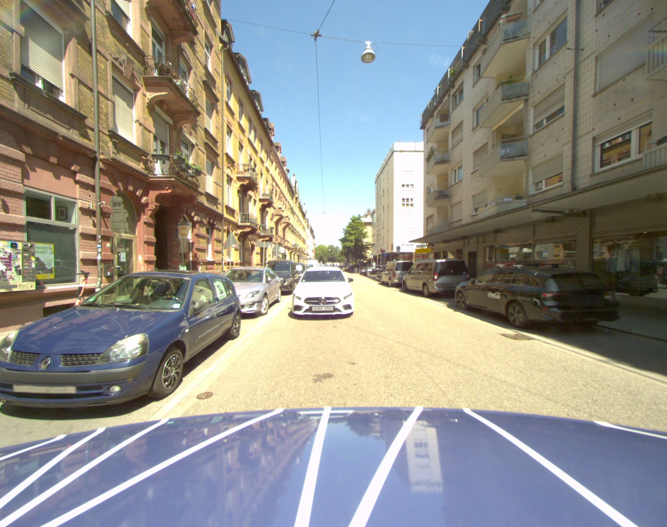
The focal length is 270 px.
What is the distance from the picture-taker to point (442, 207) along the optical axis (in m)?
23.0

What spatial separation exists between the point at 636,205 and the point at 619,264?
1941 millimetres

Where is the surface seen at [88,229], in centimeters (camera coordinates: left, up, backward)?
(670, 93, -728)

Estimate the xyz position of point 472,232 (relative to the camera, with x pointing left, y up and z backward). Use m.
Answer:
(-8.42, 1.86, -16.70)

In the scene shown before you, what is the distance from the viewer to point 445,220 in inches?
910

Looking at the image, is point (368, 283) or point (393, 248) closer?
point (368, 283)

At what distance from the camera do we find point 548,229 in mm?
12170

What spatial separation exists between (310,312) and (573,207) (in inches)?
387

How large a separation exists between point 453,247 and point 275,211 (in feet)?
70.2

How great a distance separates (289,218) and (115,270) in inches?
1522

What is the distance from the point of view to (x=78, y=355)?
8.27ft

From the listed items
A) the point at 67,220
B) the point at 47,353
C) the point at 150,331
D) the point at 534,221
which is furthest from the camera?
the point at 534,221

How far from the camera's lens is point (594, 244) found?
9.99 m

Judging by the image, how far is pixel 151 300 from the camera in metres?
4.40

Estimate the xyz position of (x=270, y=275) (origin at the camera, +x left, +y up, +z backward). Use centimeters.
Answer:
(239, -45, -1015)

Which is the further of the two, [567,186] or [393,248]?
[393,248]

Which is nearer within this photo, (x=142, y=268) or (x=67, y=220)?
(x=67, y=220)

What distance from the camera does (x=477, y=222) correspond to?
1717 centimetres

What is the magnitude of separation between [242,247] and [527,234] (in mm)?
18512

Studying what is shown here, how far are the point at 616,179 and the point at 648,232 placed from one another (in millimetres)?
1886

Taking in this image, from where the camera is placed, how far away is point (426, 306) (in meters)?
11.1

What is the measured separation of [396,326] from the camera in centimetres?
715

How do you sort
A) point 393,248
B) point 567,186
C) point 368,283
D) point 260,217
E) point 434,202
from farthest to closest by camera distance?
point 393,248
point 260,217
point 368,283
point 434,202
point 567,186
